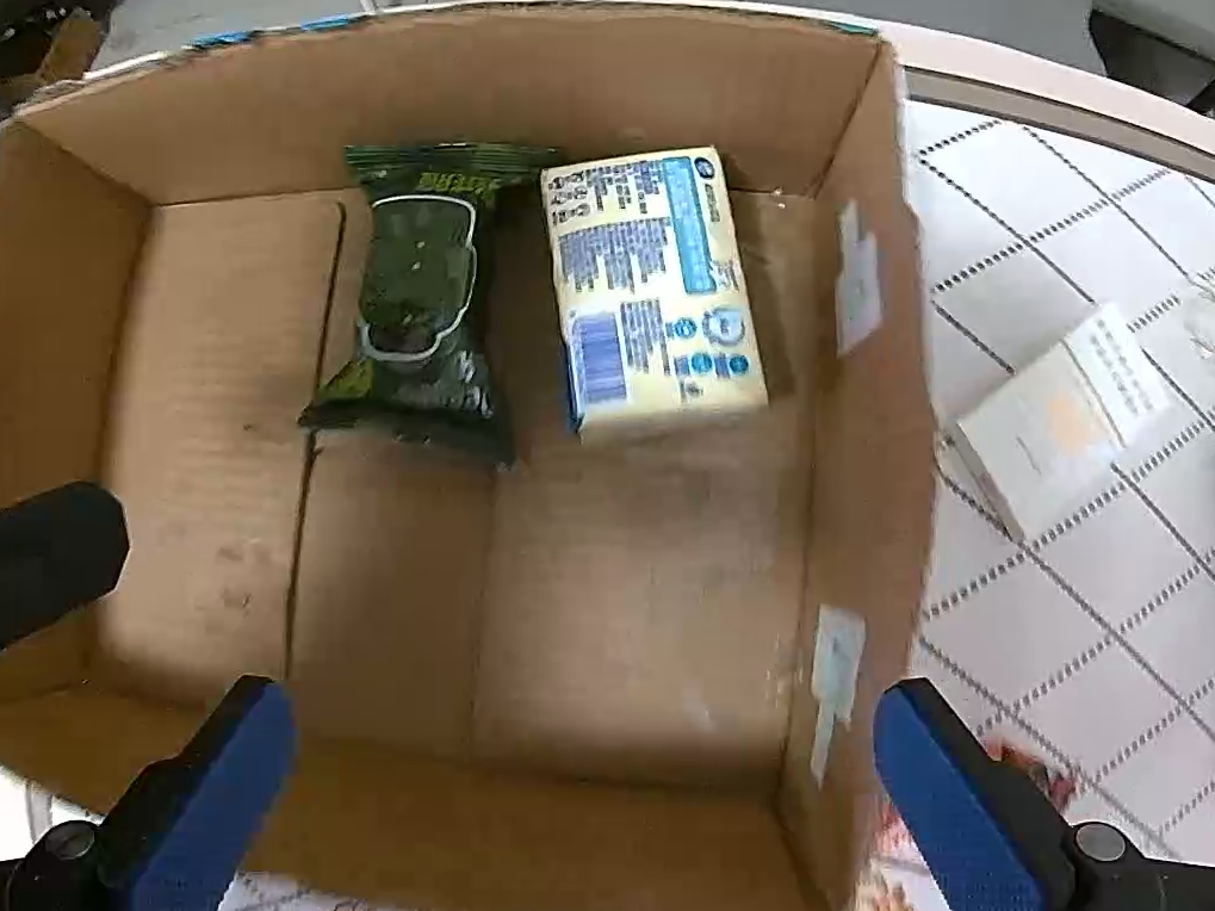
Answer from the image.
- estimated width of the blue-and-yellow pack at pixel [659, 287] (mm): 61
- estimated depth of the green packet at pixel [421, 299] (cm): 23.7
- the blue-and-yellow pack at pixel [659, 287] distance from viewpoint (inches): 8.8
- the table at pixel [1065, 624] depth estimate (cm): 25.2
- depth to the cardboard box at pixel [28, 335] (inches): 9.6
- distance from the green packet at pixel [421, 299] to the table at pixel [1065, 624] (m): 0.281
